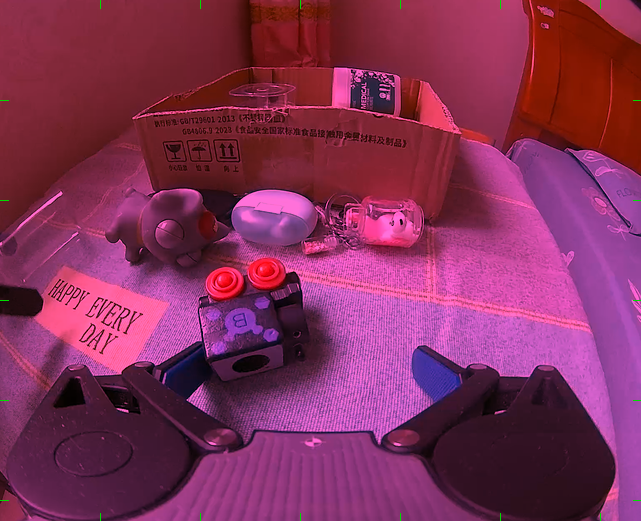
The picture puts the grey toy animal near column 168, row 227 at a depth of 0.16 meters.
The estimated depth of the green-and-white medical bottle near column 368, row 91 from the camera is 0.33 meters.
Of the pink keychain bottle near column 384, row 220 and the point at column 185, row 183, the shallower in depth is the pink keychain bottle near column 384, row 220.
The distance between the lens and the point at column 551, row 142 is 0.80 meters.
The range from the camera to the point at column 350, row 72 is 0.33 meters.
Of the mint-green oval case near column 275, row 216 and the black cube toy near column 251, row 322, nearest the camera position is the black cube toy.
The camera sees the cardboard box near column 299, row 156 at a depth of 0.21 meters.
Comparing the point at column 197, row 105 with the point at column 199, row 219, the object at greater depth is the point at column 197, row 105.
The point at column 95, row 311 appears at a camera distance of 0.16 meters.
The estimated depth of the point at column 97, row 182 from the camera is 0.27 meters.
